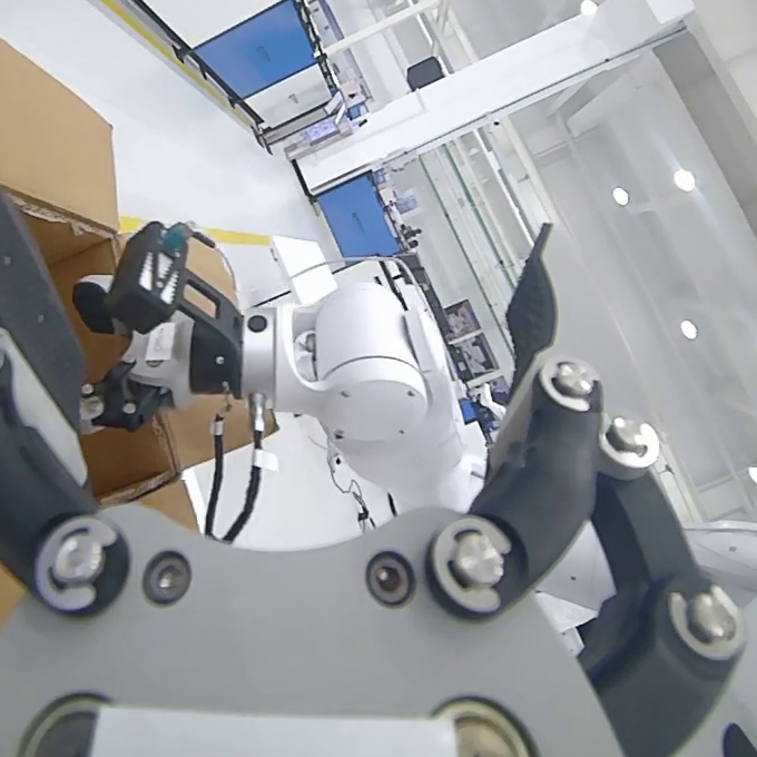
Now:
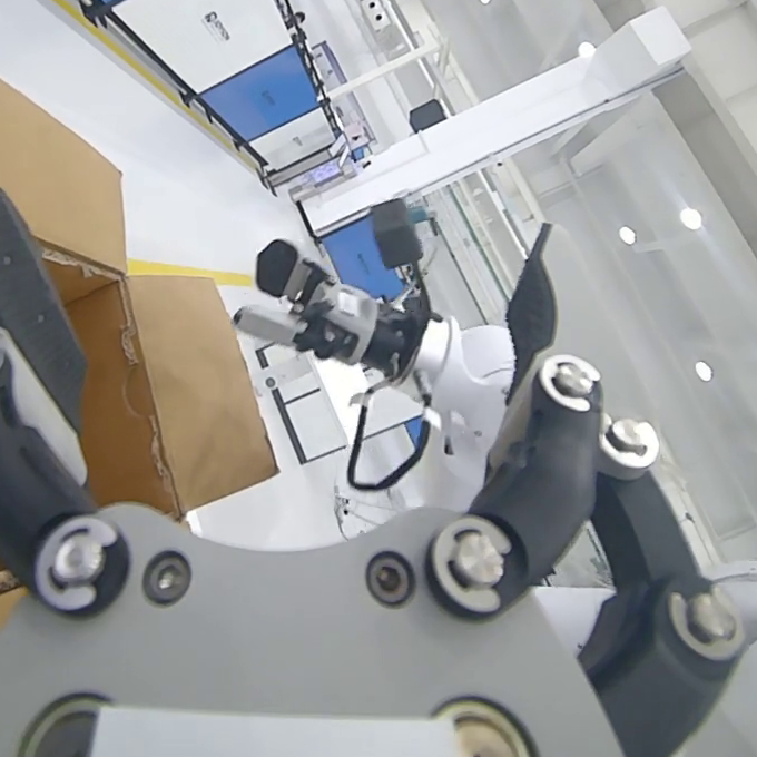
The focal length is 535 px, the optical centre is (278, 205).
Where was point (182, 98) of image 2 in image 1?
[175, 53]
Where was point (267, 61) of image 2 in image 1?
[263, 15]
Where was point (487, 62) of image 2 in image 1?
[487, 19]
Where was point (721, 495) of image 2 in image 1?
[702, 450]
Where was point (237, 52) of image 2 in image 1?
[232, 6]
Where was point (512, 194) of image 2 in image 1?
[508, 153]
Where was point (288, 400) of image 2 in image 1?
hidden
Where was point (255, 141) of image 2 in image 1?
[250, 98]
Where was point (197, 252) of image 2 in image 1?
[192, 210]
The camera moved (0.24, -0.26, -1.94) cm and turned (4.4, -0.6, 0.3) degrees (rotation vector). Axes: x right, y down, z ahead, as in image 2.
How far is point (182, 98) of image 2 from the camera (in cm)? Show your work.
In image 1: (175, 53)
Lens distortion: small
With the camera's turn undone = (175, 53) rotated by (-4.4, 0.6, -0.3) degrees = (182, 97)
Parallax in y = 97 − 98 = -1 px, too small to triangulate
Depth by eye ≈ 414.5 cm
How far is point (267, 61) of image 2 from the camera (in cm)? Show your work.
In image 1: (263, 15)
Lens distortion: small
With the camera's turn undone = (263, 15) rotated by (-4.4, 0.6, -0.3) degrees = (268, 60)
Parallax in x = 268 − 267 = 1 px, too small to triangulate
Depth by eye ≈ 421.7 cm
